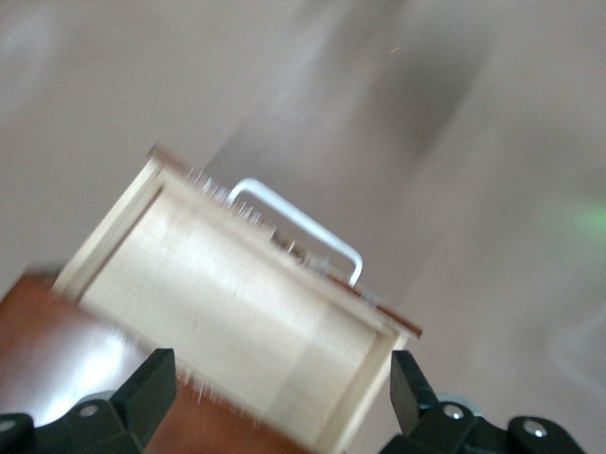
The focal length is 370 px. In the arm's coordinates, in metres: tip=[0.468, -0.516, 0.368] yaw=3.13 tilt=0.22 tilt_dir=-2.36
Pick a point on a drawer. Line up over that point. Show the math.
Drawer: pixel (237, 304)
Where the gripper would land: (263, 302)
Error right in the picture ≈ -0.029 m
Error up in the picture ≈ -0.001 m
Picture right, in the arm's axes = (cos(yaw), sin(yaw)) = (cos(3.13), sin(3.13)) = (-1.000, 0.012)
Picture up, in the arm's axes = (-sin(yaw), cos(yaw)) = (-0.012, -1.000)
Move = error right × picture right + error up × picture up = -0.029 × (-1.000, 0.012) + (-0.001) × (-0.012, -1.000) = (0.029, 0.001) m
Goal = tip + move = (0.468, -0.516) + (0.029, 0.001) = (0.497, -0.515) m
Length of the move = √(0.029² + 0.001²) = 0.029 m
Lined up to begin with (within 0.02 m)? 0.029 ≥ 0.02, so no
